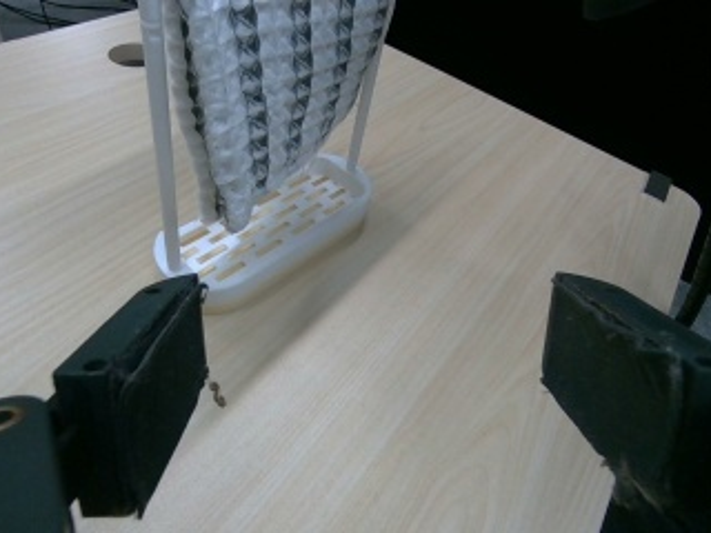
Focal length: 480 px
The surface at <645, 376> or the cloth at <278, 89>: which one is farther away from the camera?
My answer is the cloth at <278, 89>.
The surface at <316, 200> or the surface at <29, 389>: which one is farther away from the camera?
My answer is the surface at <316, 200>.
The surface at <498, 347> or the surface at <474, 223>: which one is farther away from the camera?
My answer is the surface at <474, 223>.
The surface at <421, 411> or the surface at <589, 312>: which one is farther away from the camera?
My answer is the surface at <421, 411>.
